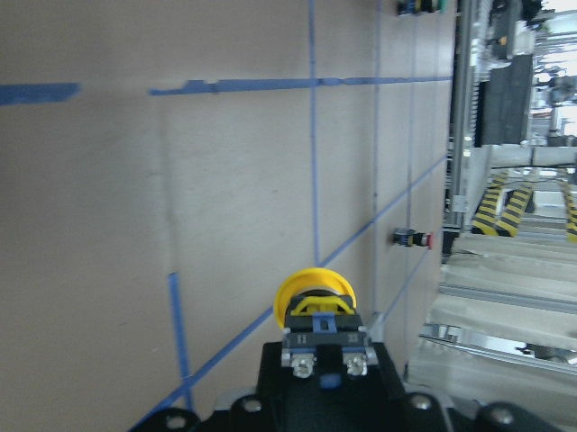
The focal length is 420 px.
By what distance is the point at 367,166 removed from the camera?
710 millimetres

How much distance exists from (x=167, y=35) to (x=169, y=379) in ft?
0.871

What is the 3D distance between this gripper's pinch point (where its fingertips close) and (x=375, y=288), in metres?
0.677

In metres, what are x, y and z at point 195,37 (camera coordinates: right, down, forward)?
(-0.075, -0.141, 0.327)

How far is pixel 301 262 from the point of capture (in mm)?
528

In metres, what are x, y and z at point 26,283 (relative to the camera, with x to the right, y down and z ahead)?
(-0.147, 0.036, 0.232)

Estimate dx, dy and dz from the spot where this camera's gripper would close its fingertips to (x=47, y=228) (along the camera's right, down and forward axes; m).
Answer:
(-0.152, -0.051, 0.079)

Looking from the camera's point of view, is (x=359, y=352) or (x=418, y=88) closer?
(x=359, y=352)

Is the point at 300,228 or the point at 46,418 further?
the point at 300,228

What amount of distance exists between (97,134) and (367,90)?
1.655ft

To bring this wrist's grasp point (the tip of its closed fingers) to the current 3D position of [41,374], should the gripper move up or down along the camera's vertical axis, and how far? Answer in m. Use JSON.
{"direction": "down", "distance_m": 0.035}

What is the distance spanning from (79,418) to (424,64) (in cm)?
97.4

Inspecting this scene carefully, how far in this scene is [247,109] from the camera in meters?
0.397

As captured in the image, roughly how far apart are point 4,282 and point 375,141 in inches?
24.32

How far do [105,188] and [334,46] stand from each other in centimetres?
39.2

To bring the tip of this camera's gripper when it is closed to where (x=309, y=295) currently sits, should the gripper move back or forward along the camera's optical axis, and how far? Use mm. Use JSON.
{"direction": "forward", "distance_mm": 27}

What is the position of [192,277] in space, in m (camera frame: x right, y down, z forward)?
(-0.083, 0.050, 0.351)

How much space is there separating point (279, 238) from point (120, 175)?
22.3 cm

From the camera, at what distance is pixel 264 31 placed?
1.338ft

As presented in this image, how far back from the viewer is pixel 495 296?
135.5 cm

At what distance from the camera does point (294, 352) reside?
130 mm

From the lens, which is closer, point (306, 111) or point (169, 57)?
point (169, 57)

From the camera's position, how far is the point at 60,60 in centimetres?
23.7

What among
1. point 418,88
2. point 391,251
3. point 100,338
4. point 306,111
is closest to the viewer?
point 100,338

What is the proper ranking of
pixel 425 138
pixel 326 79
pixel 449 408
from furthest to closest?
pixel 425 138
pixel 326 79
pixel 449 408

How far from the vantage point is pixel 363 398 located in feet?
0.378

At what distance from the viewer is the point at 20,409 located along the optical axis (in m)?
0.234
